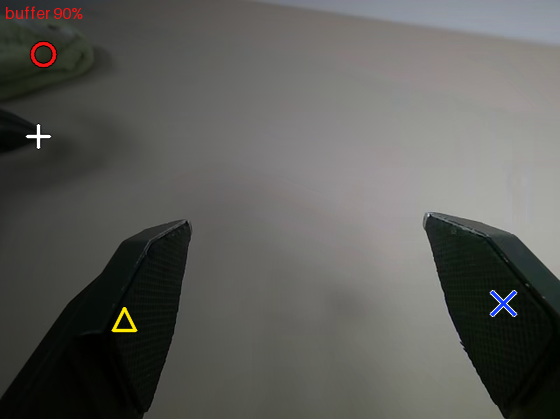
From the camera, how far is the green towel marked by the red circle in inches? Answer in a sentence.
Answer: The scene depth at the green towel marked by the red circle is 13.0 in.
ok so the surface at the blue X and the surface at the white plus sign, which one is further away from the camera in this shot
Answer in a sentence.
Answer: Out of the surface at the blue X and the surface at the white plus sign, the one further from the camera is the surface at the white plus sign.
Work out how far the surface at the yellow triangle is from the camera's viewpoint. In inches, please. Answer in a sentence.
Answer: Looking through the camera, the surface at the yellow triangle is about 2.4 in away.
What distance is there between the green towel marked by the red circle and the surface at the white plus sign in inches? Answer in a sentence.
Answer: The vector from the green towel marked by the red circle to the surface at the white plus sign has a length of 5.9 in.
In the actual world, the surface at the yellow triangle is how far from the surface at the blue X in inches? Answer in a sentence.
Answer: distance from the surface at the yellow triangle to the surface at the blue X is roughly 2.8 in
